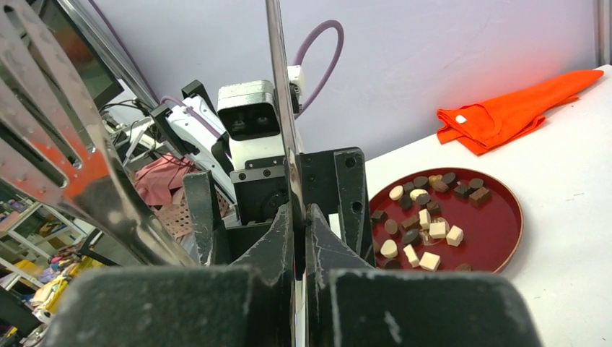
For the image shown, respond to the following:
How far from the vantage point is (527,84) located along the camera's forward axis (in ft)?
2.48

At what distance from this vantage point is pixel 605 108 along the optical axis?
598 mm

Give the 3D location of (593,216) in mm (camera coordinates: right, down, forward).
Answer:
(431, 62, 461)

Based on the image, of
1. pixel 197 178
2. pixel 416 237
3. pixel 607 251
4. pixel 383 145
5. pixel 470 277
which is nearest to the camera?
pixel 470 277

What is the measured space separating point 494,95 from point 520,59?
94 mm

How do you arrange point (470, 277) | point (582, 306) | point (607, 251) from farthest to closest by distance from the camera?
point (607, 251)
point (582, 306)
point (470, 277)

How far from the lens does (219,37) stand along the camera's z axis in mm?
727

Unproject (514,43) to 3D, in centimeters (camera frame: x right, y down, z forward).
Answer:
(48.0, -29.9, 70.4)

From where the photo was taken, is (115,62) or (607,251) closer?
(607,251)

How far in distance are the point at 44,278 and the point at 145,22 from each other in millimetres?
3641

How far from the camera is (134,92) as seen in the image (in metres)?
0.79

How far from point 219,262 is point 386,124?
705mm

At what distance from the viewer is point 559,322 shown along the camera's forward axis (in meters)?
0.39

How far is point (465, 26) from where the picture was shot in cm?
69.1

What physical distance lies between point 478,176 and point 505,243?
0.16m

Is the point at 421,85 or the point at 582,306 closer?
the point at 582,306

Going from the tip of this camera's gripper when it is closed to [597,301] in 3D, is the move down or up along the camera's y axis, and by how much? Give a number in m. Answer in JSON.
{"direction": "down", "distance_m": 0.141}

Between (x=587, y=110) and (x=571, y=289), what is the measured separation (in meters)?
0.41

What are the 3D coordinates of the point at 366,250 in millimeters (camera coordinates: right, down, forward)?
(44, 54, 221)

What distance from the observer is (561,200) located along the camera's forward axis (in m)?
0.50

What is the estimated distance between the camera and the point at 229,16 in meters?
0.70

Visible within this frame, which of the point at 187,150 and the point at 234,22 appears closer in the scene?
the point at 187,150

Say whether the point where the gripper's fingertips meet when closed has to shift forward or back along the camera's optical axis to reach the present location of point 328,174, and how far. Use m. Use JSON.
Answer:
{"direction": "forward", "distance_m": 0.087}

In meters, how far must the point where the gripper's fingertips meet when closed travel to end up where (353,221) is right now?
0.07

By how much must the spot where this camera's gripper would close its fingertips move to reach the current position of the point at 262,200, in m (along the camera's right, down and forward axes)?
(-0.033, 0.005, 0.108)

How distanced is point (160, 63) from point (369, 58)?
1.679 ft

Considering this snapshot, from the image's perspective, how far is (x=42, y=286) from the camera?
2.98m
